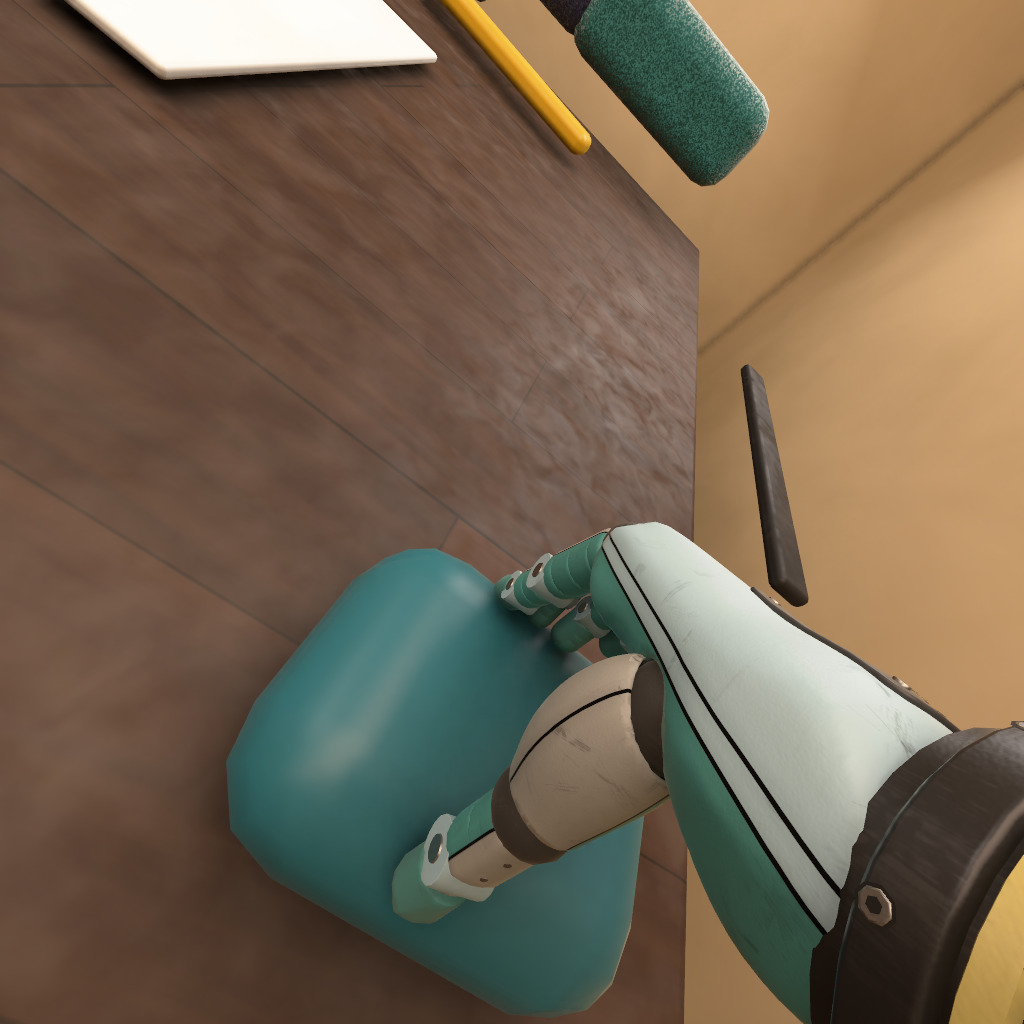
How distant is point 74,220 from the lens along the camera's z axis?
0.265m

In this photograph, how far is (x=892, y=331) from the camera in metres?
1.169

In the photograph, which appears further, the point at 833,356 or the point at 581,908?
the point at 833,356

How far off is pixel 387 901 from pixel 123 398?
0.828ft

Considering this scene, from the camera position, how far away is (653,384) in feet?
2.178

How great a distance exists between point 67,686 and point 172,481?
0.097 meters

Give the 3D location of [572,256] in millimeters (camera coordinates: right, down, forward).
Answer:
(94, -395, 724)

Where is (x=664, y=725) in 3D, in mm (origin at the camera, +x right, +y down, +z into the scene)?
(27, 38, 83)

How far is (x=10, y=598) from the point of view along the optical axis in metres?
0.176

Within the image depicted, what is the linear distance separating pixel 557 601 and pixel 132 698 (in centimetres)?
16.9

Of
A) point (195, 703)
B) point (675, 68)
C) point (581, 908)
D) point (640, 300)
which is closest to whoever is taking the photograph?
point (581, 908)

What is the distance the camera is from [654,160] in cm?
176.4

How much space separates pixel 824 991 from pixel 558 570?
118 mm

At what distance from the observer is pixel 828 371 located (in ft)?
4.193

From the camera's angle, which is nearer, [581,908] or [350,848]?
[350,848]

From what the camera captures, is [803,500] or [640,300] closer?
[640,300]

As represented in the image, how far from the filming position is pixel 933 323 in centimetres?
107.2

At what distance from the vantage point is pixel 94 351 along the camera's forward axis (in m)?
0.236

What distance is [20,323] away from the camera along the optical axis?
0.731 feet

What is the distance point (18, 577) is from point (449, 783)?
0.182 metres

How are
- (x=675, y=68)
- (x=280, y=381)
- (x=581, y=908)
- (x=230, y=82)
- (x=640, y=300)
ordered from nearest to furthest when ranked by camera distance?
(x=581, y=908), (x=280, y=381), (x=230, y=82), (x=640, y=300), (x=675, y=68)

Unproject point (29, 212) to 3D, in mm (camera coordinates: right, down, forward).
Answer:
(-259, -161, 251)

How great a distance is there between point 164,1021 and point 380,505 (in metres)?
0.222
